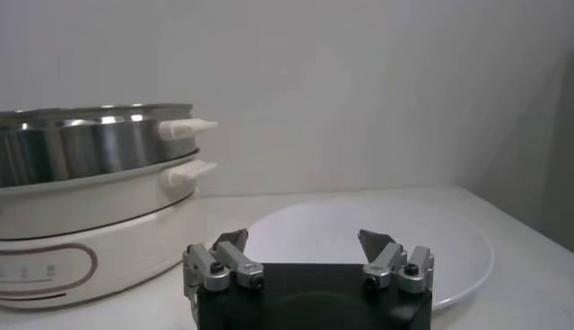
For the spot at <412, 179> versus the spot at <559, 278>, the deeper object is the spot at <412, 179>.
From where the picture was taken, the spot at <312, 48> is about 64.4 cm away.
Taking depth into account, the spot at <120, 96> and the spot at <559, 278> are 86.4 cm apart.
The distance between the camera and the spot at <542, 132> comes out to 62.6 cm.
